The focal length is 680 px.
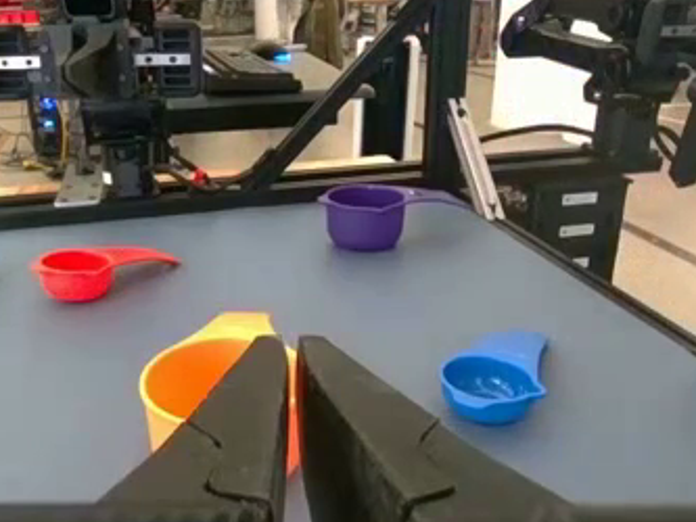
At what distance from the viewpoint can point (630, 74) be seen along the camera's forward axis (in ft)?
2.689

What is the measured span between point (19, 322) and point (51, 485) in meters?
0.196

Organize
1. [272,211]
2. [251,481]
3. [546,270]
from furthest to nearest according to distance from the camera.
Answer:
1. [272,211]
2. [546,270]
3. [251,481]

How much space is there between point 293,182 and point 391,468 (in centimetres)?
75.0

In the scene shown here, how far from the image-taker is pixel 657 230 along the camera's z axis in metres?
2.985

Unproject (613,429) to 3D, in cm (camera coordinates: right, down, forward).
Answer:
(14.3, 9.2, 40.3)

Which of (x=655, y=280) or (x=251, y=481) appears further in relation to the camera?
(x=655, y=280)

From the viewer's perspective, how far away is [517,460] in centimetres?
37.3

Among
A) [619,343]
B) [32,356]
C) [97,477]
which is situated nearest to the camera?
[97,477]

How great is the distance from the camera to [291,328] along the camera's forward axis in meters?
0.494

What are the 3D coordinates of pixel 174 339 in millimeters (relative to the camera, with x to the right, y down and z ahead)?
(-124, 56, 470)

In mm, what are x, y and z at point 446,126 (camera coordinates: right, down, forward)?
(106, -152, 787)

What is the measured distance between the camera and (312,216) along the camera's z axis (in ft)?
2.358

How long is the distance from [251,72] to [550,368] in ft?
2.599

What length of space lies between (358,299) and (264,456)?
476mm

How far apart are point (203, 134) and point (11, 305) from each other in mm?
629

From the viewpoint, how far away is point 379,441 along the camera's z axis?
7.1 centimetres

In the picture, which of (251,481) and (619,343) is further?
(619,343)

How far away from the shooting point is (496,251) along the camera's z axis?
63.7 cm

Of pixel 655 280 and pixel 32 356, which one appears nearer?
pixel 32 356

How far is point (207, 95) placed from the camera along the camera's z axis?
42.73 inches

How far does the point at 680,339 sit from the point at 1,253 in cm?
56.5

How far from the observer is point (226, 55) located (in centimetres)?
128.0
